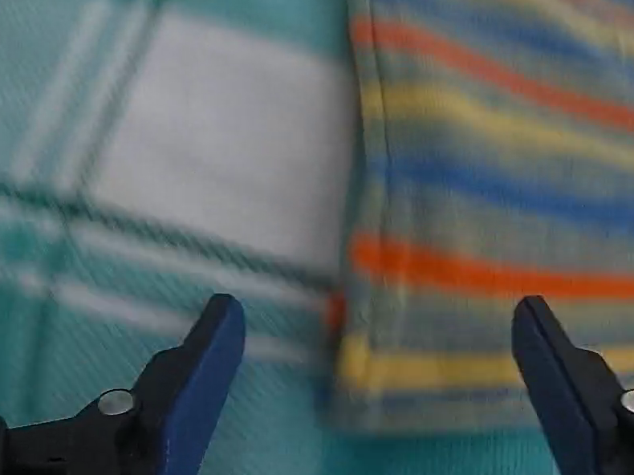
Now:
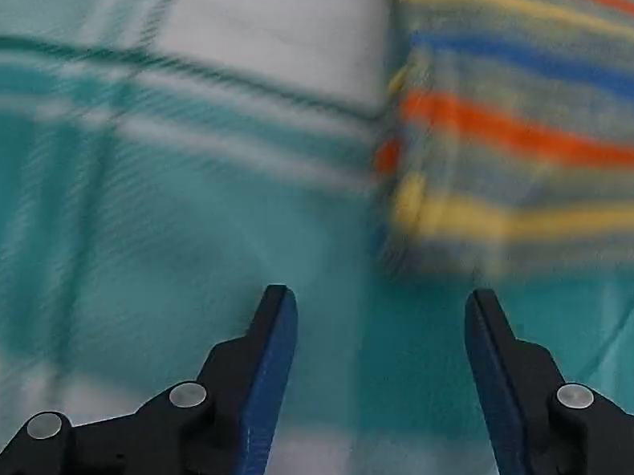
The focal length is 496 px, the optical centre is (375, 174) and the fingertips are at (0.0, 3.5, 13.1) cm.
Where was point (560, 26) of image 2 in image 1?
[524, 144]
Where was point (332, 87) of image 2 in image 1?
[282, 244]
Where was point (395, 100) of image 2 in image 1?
[346, 250]
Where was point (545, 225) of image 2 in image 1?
[502, 369]
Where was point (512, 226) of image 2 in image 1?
[466, 374]
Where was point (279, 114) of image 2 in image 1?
[224, 280]
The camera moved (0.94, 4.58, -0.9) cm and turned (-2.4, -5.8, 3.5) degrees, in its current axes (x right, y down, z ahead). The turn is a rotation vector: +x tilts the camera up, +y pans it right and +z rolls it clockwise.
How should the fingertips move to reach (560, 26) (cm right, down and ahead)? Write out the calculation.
Same point in image 1: (524, 144)
Lens distortion: too large to triangulate
Depth ≈ 17.8 cm
Right of the camera ≈ 7.2 cm
Down from the camera ≈ -5.8 cm
From the fingertips = (right, down, depth) − fingertips = (7.2, -5.8, 17.8) − (0.0, 3.5, 13.1) = (7.2, -9.3, 4.7) cm
Between the fingers? no
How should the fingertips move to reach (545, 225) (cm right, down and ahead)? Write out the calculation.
Same point in image 1: (502, 369)
Lens distortion: too large to triangulate
Depth ≈ 13.9 cm
Right of the camera ≈ 5.0 cm
Down from the camera ≈ 1.5 cm
From the fingertips = (right, down, depth) − fingertips = (5.0, 1.5, 13.9) − (0.0, 3.5, 13.1) = (5.0, -2.0, 0.8) cm
Between the fingers? no
